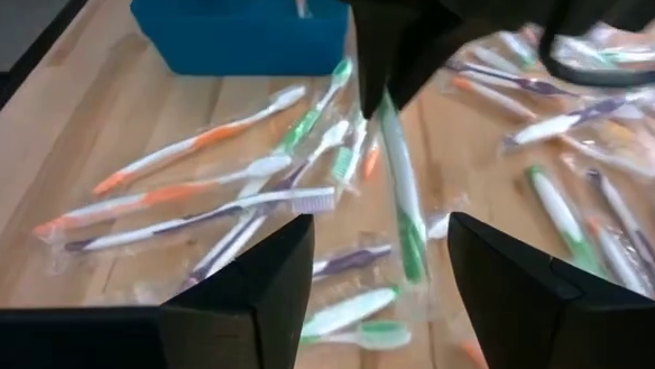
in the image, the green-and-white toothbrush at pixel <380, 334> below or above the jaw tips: below
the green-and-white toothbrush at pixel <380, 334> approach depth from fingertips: 6.9 cm
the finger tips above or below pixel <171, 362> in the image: above
